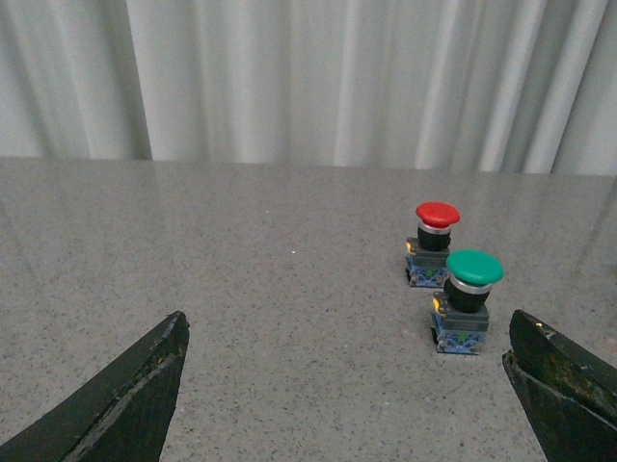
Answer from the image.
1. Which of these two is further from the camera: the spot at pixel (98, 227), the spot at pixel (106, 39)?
spot at pixel (106, 39)
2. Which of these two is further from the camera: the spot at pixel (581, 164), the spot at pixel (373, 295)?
spot at pixel (581, 164)
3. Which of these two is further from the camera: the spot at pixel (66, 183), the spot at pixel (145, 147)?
spot at pixel (145, 147)
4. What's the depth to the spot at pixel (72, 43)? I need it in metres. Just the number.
0.581
